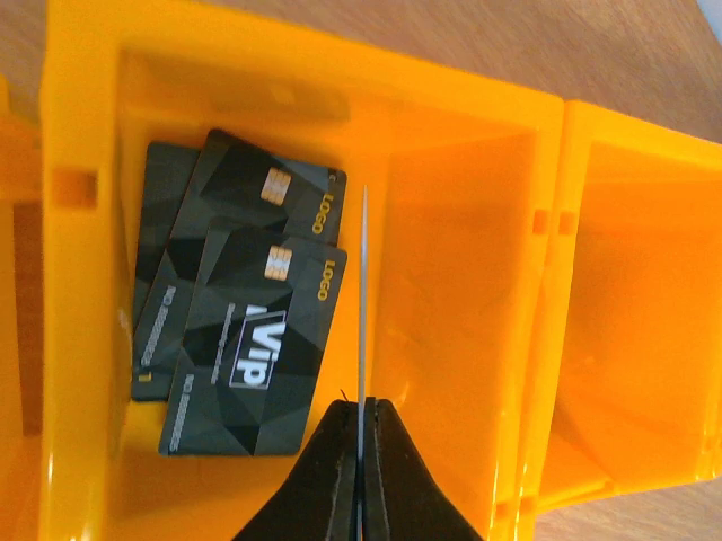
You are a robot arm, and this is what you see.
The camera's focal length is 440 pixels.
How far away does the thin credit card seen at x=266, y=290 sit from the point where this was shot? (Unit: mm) approximately 161 mm
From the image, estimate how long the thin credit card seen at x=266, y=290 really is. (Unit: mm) approximately 84 mm
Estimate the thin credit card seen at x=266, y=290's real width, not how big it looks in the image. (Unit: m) approximately 0.053 m
